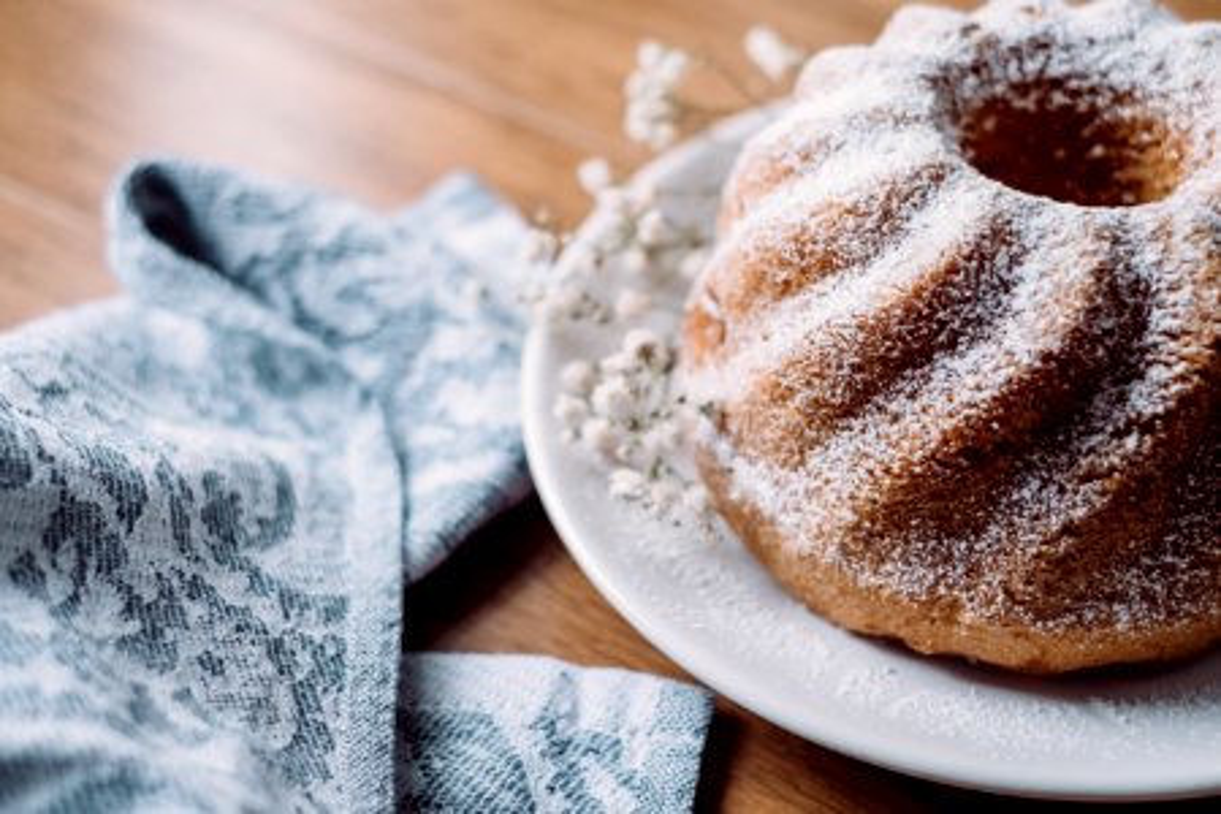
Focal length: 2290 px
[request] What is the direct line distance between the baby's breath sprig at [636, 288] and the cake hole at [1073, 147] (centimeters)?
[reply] 13 centimetres.
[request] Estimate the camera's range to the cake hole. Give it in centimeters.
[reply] 59 centimetres.
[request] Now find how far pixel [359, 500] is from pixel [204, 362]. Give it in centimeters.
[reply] 7 centimetres.
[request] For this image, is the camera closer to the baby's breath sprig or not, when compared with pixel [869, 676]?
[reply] No.
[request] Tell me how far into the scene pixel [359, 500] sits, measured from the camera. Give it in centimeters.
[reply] 60 centimetres.
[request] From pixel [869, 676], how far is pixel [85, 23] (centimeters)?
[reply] 41 centimetres.
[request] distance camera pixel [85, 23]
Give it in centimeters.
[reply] 80 centimetres.
